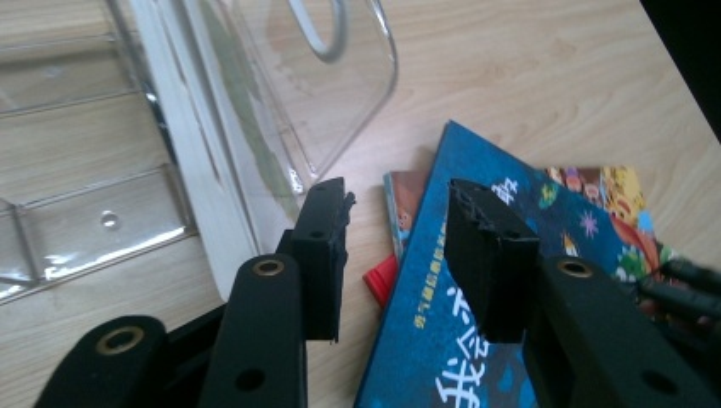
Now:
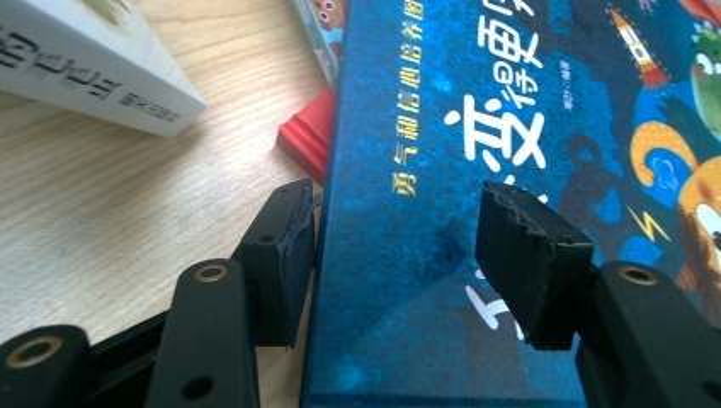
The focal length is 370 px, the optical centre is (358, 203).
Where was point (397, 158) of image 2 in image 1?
[419, 309]
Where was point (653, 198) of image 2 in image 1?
hidden
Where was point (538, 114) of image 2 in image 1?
hidden
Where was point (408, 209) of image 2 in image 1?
[418, 335]
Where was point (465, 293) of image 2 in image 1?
[435, 381]
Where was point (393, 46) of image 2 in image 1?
[431, 249]
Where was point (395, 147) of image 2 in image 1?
[419, 302]
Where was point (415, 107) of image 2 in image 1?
[434, 284]
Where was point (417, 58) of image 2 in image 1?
[441, 257]
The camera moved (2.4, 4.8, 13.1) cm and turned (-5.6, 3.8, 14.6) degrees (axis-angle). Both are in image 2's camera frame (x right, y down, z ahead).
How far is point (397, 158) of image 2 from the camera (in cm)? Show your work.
In image 1: (419, 309)
Lens distortion: small
Without the rotation = (419, 309) rotated by (5.6, -3.8, -14.6) degrees = (413, 255)
Disparity in y = 255 - 158 = 97 px
Pixels from centre = 255 - 203 = 52 px
Depth = (focal length × move down - pixels from centre × move ahead) / disparity = (370 × 4.8 - 52 × 13.1) / 97 = (1776 - 681.2) / 97 = 1094.8 / 97 = 11.3 cm
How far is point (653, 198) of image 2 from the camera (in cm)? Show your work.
In image 1: hidden, so can't triangulate
Depth by eye ≈ 14.6 cm
